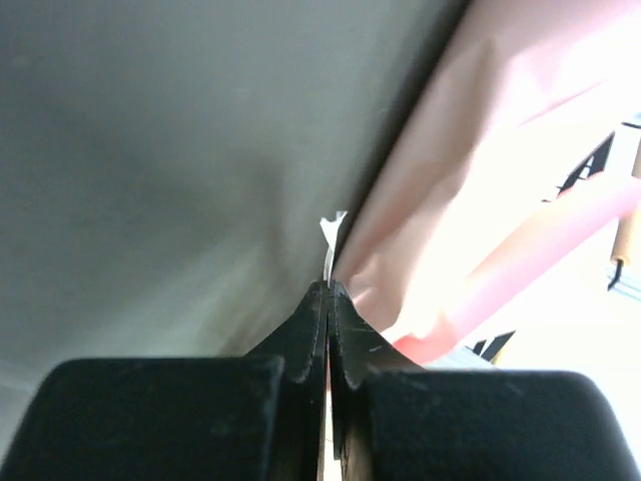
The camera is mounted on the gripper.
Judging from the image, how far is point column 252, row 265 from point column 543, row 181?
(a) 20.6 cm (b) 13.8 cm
b
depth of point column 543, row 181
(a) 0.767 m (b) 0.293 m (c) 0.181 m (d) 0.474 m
c
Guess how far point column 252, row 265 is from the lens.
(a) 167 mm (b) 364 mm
a
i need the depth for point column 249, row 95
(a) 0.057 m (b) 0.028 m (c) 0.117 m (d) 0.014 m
c
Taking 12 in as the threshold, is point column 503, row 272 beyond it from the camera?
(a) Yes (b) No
b
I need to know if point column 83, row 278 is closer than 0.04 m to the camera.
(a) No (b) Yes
a
